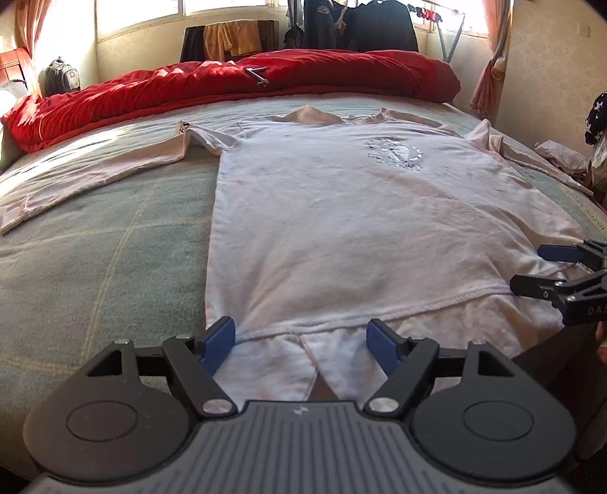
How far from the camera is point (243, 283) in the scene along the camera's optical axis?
0.181 meters

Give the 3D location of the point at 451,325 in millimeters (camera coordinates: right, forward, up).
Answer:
(98, 162, -45)

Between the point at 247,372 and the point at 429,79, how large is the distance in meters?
1.077

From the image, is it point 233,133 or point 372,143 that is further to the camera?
point 233,133

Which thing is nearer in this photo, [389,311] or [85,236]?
[389,311]

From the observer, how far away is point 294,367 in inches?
5.49

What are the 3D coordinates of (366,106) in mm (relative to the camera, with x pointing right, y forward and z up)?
(166, 624, 373)

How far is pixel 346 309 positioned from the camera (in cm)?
17.0

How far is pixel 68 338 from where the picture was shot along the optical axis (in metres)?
0.139

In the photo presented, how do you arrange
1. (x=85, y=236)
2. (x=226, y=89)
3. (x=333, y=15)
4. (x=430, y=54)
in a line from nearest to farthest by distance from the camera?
(x=85, y=236), (x=226, y=89), (x=333, y=15), (x=430, y=54)

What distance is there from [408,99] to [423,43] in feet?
7.251

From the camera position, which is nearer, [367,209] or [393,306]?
[393,306]

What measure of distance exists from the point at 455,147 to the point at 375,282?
0.368m

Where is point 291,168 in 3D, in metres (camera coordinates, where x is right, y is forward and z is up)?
(-0.010, 0.309, 0.099)

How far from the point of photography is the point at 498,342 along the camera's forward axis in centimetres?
15.1

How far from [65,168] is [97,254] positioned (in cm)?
39.1

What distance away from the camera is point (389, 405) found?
61 mm

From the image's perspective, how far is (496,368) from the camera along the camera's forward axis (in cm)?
7.2

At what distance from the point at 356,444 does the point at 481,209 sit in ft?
0.971

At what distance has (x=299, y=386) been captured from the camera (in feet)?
0.430

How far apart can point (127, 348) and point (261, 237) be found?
144 millimetres

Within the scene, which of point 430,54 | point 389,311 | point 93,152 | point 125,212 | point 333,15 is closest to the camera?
point 389,311

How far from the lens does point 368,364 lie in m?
0.143
